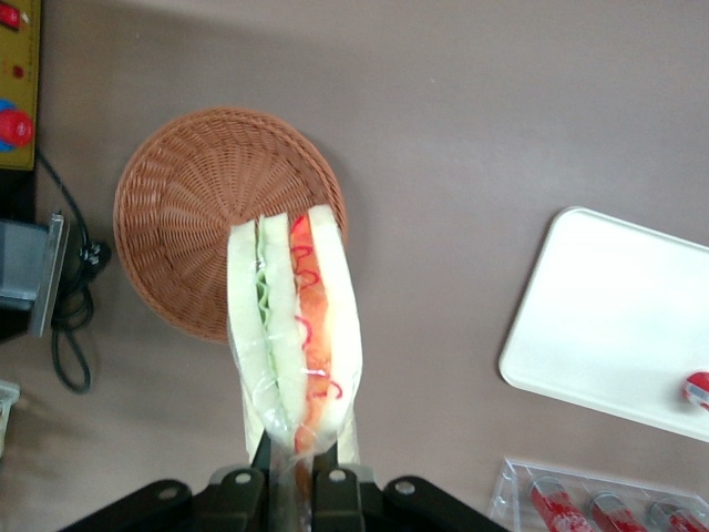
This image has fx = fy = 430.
[INFO] foreground pick, the spot at pixel (308, 471) vs the spot at pixel (469, 43): the spot at pixel (308, 471)
[INFO] 3D distance between the spot at pixel (686, 356) and the spot at pixel (308, 471): 26.7 in
[INFO] viewer distance to the spot at pixel (598, 20): 20.9 in
[INFO] the spot at pixel (155, 249) z-depth: 22.2 in
[INFO] the spot at pixel (597, 218) camera distance: 22.5 in
[INFO] range the spot at pixel (597, 218) to the spot at pixel (469, 43): 11.2 in
[INFO] the spot at pixel (686, 356) z distance from camera: 23.7 in
